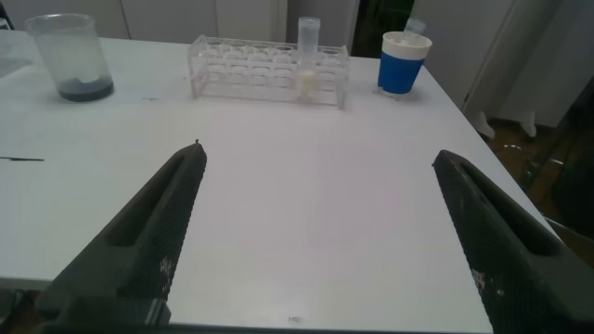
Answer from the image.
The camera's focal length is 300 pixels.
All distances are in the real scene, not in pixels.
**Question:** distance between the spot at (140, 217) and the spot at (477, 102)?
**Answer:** 187.5 centimetres

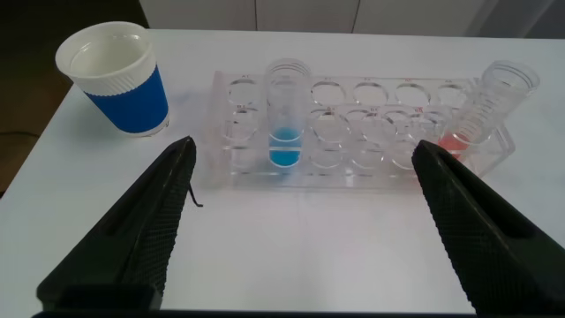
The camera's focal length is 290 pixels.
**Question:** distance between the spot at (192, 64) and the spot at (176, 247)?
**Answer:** 23.3 centimetres

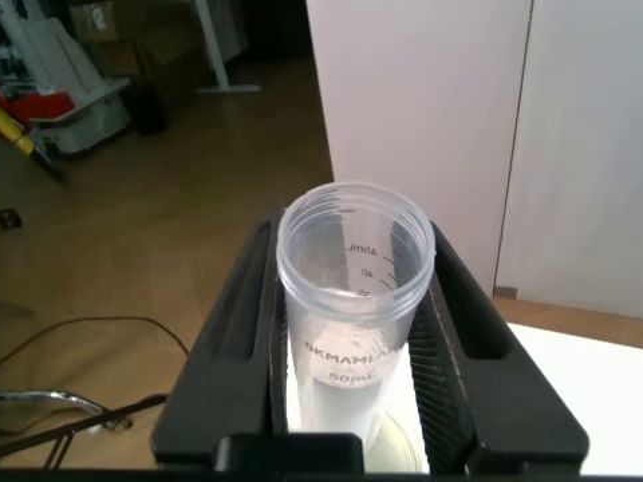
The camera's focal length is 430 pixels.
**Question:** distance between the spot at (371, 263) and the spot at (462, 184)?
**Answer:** 95.9 centimetres

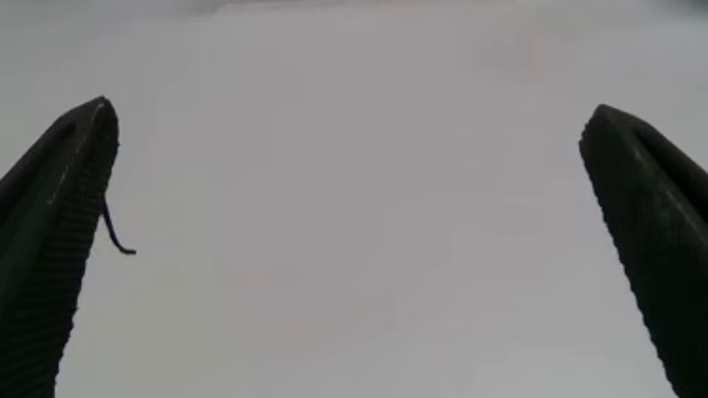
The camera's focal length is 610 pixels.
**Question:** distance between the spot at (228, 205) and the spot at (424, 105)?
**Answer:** 13.6 centimetres

